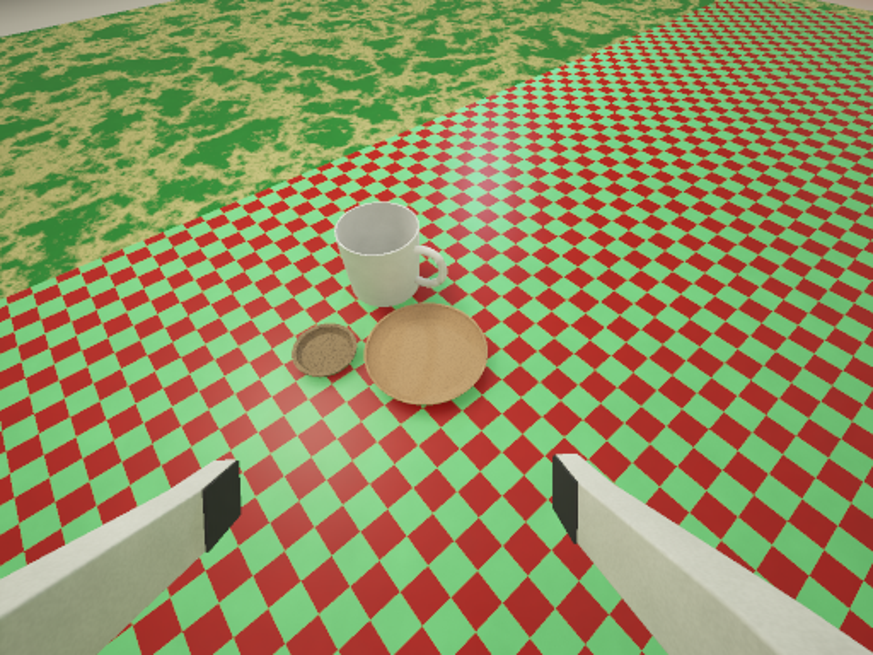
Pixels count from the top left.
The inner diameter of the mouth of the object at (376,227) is 9.2 cm.
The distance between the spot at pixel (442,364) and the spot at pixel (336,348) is 12.1 cm.
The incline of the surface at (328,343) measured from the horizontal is 1 degree.
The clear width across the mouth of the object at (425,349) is 12.9 cm.
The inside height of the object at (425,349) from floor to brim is 1.1 cm.
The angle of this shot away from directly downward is 38 degrees.
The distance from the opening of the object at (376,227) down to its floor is 8.1 cm.
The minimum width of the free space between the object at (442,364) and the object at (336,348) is 1.0 cm.
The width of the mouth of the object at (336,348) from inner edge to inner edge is 6.2 cm.
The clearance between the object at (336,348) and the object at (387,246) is 4.7 cm.
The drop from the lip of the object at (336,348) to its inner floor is 0.8 cm.
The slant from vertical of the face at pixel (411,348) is 90 degrees.
